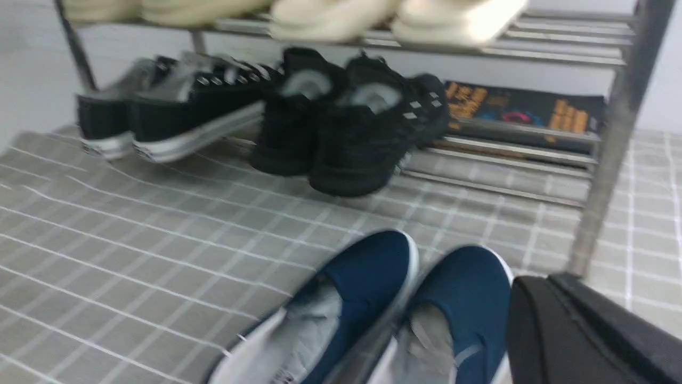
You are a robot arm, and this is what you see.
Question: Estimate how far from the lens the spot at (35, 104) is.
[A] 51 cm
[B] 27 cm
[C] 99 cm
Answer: [C] 99 cm

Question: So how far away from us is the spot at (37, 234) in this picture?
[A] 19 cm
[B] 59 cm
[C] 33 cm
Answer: [B] 59 cm

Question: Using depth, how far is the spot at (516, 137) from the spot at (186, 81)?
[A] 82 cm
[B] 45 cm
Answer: [B] 45 cm

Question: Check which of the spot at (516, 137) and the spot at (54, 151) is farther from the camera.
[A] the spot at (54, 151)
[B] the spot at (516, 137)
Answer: [A] the spot at (54, 151)

